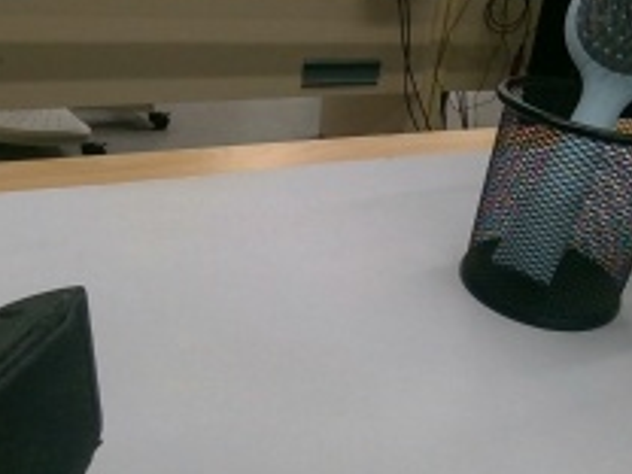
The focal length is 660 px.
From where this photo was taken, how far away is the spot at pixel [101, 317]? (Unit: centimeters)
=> 28.4 centimeters.
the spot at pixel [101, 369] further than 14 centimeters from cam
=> Yes.
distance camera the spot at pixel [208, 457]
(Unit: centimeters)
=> 22.0 centimeters.
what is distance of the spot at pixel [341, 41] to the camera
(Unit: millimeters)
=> 1569 millimeters.
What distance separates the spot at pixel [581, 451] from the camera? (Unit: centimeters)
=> 23.6 centimeters.
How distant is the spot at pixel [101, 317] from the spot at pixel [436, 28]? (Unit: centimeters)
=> 150.3 centimeters.
